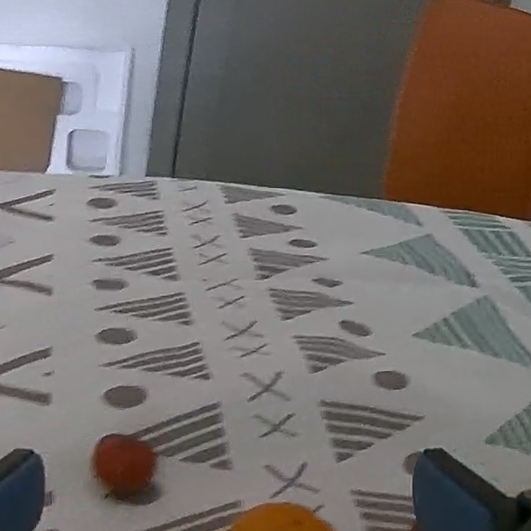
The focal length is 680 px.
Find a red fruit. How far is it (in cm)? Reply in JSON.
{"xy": [126, 464], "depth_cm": 23.6}
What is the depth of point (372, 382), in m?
0.31
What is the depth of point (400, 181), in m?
0.67
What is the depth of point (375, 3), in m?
1.52
